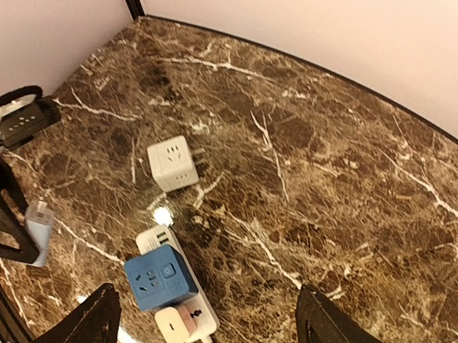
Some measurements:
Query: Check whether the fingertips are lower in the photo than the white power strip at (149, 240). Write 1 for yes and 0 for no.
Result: 1
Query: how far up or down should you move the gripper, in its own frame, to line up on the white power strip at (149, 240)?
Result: down 0.151 m
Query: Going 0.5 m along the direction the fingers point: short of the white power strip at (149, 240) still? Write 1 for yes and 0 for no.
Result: 0
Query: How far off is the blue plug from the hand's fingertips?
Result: about 0.184 m
